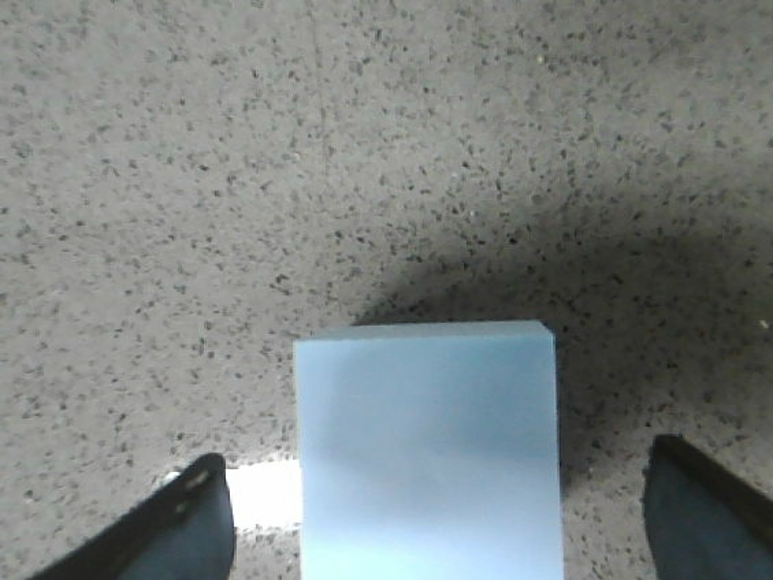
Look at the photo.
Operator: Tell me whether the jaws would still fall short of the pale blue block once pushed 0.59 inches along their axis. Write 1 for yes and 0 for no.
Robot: 1
